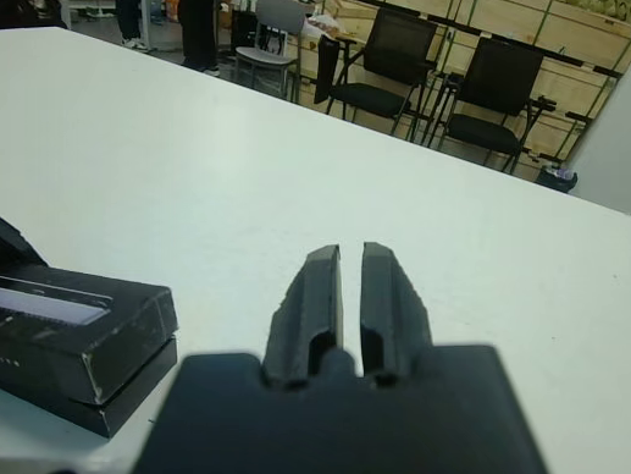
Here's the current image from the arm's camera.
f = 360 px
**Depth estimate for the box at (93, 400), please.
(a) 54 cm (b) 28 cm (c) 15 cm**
(c) 15 cm

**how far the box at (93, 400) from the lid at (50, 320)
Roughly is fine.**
4 cm

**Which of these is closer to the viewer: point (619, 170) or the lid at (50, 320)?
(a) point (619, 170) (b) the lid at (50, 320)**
(b) the lid at (50, 320)

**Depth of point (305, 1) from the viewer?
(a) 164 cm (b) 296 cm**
(b) 296 cm

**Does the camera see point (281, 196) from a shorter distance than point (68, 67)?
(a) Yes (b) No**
(a) Yes

